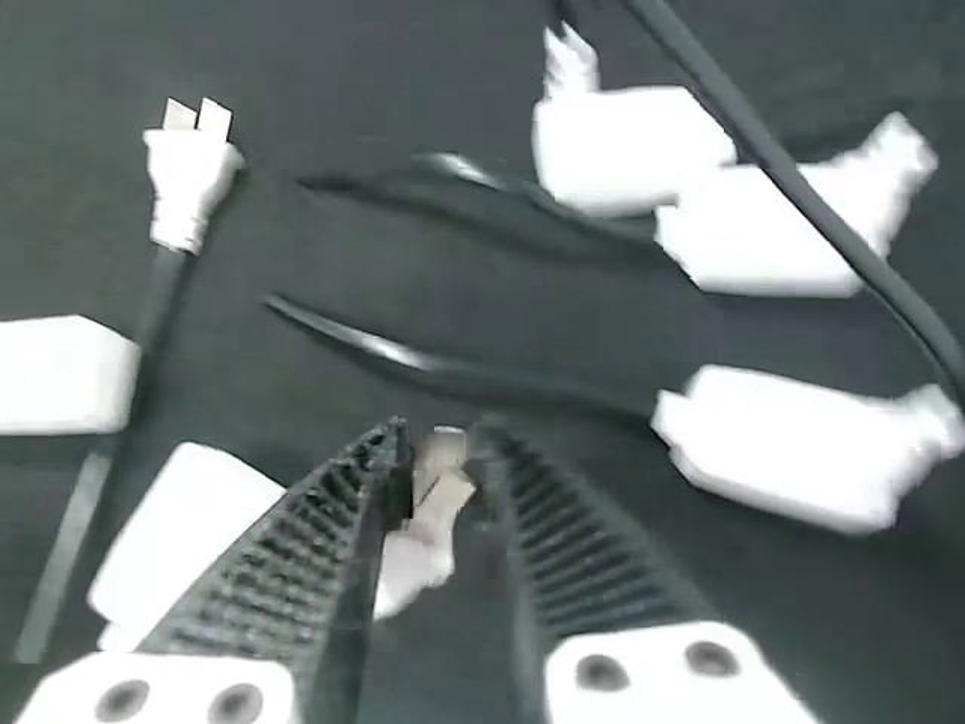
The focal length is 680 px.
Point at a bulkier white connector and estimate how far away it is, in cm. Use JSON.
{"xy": [192, 162], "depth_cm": 22.6}
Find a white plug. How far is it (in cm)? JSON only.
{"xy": [735, 234], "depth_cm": 19.3}
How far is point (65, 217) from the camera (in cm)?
23.6
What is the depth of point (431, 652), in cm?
18.2
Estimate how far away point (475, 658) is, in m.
0.181
